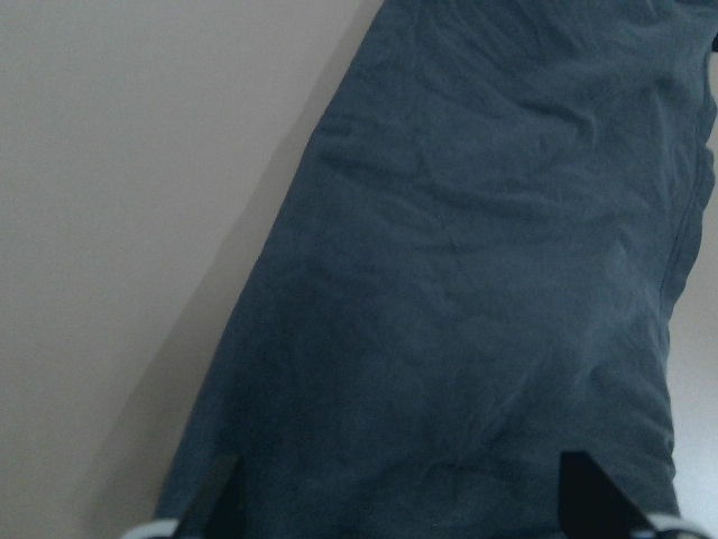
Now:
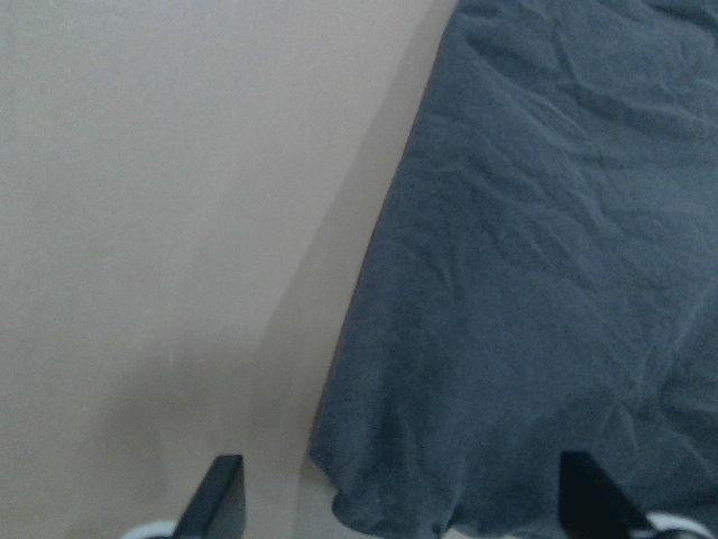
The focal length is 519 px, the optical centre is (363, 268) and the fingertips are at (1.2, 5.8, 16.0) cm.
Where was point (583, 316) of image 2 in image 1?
[410, 391]
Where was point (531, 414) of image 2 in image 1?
[355, 479]
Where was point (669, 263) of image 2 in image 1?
[504, 336]
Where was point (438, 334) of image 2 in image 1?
[270, 414]
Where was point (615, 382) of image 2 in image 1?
[433, 446]
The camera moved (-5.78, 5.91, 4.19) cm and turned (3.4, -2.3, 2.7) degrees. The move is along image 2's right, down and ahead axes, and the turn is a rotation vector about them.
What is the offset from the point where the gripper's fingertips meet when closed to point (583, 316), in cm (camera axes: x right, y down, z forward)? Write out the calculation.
In image 1: (410, 391)
Lens distortion: small
Without the rotation = (410, 391) rotated by (-3.4, 2.3, -2.7) degrees = (439, 422)
Parallax in x = 439 − 583 = -144 px
Pixels from centre = 439 − 363 = 76 px
Depth = (focal length × move right − pixels from centre × move ahead) / parallax = (519 × (-5.78) − 76 × 4.19) / (-144) = (-2999.82 − 318.44) / (-144) = -3318.26 / (-144) = 23.0 cm
Right of the camera = (x − centre x) × depth / focal length = (583 − 363) × 23.0 / 519 = 9.7 cm
Down from the camera = (y − centre y) × depth / focal length = (316 − 268) × 23.0 / 519 = 2.1 cm
Offset = (right, down, depth) − fingertips = (9.7, 2.1, 23.0) − (1.2, 5.8, 16.0) = (8.5, -3.7, 7.0) cm
Would the fingertips close on that exact spot? no
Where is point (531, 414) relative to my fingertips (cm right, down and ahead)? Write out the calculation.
In image 1: (355, 479)
Lens distortion: small
Without the rotation = (355, 479) rotated by (-3.4, 2.3, -2.7) degrees = (387, 516)
Parallax in x = 387 − 531 = -144 px
Pixels from centre = 387 − 363 = 24 px
Depth = (focal length × move right − pixels from centre × move ahead) / parallax = (519 × (-5.78) − 24 × 4.19) / (-144) = (-2999.82 − 100.56) / (-144) = -3100.38 / (-144) = 21.5 cm
Right of the camera = (x − centre x) × depth / focal length = (531 − 363) × 21.5 / 519 = 7.0 cm
Down from the camera = (y − centre y) × depth / focal length = (414 − 268) × 21.5 / 519 = 6.0 cm
Offset = (right, down, depth) − fingertips = (7.0, 6.0, 21.5) − (1.2, 5.8, 16.0) = (5.8, 0.2, 5.5) cm
Would the fingertips close on that exact spot? no
